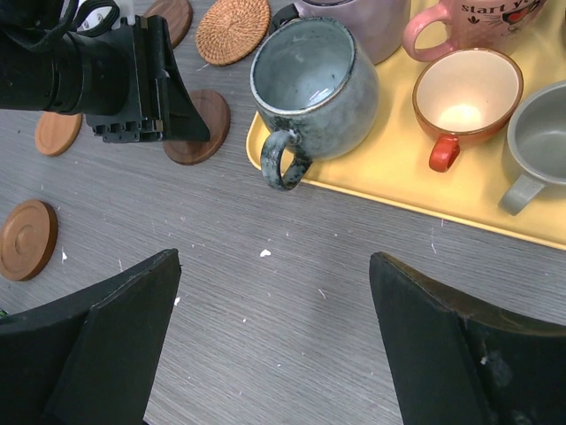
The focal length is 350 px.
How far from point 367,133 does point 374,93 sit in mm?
32

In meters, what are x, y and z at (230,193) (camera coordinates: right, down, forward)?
(-0.048, -0.023, 0.352)

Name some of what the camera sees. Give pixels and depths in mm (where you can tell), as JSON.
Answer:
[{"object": "darker brown coaster", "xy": [172, 15]}, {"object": "woven coaster", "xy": [233, 30], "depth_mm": 396}, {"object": "yellow tray", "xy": [389, 181], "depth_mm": 288}, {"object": "grey-green mug", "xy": [314, 89], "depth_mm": 320}, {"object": "bare table", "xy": [292, 336], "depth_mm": 293}, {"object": "reddish-brown coaster", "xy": [26, 239], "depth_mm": 458}]

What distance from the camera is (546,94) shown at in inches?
8.30

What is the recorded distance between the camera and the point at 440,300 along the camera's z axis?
89 mm

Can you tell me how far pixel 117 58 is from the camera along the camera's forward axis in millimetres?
263

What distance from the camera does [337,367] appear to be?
0.273 m

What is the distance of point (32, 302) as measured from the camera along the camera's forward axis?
437mm

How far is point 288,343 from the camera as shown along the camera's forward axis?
0.960ft

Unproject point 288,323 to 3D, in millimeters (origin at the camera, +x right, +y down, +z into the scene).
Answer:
(9, 91, 297)

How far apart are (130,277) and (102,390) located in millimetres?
32

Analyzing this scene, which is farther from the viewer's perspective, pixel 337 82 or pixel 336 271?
pixel 337 82

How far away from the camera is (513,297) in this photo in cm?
23.7

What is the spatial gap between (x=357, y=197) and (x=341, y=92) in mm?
98

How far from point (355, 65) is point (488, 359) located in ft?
0.692

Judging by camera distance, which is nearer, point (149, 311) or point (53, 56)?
point (149, 311)

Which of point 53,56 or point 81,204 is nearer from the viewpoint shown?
point 53,56

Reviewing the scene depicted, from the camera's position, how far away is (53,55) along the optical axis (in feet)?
0.728
